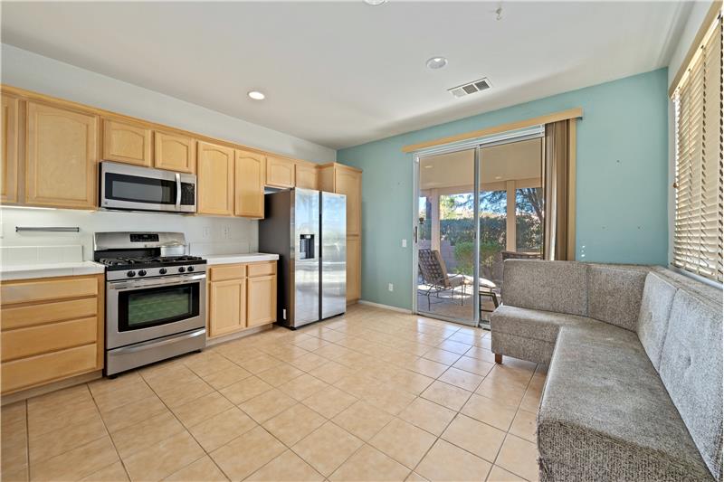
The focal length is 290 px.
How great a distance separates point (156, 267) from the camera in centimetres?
268

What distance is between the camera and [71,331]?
2250mm

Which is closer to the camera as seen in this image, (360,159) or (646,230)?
(646,230)

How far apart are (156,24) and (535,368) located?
4114mm

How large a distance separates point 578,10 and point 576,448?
2545mm

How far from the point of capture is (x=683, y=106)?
2172 mm

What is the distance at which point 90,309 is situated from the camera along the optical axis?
2.34m

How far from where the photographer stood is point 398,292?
4551mm

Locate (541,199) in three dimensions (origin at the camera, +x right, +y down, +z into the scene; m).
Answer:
(2.02, -0.47, 3.31)

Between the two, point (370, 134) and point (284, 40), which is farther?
point (370, 134)

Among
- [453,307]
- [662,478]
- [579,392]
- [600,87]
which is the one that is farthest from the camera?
[453,307]

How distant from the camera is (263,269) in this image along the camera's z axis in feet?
11.8

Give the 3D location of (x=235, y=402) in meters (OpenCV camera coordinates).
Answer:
(-0.90, 1.16, 2.10)

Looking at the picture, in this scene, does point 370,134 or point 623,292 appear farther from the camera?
point 370,134

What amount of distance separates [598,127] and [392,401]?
127 inches

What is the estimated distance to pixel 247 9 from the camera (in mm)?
1976

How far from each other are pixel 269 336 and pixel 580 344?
298cm

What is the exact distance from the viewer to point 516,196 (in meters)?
3.54

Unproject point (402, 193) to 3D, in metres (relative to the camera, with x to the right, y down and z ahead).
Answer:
(0.62, -0.73, 4.50)

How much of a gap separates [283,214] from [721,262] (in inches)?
143

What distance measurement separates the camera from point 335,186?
14.5ft

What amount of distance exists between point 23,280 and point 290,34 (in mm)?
2589

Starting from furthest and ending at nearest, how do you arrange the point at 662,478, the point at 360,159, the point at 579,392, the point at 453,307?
the point at 360,159, the point at 453,307, the point at 579,392, the point at 662,478
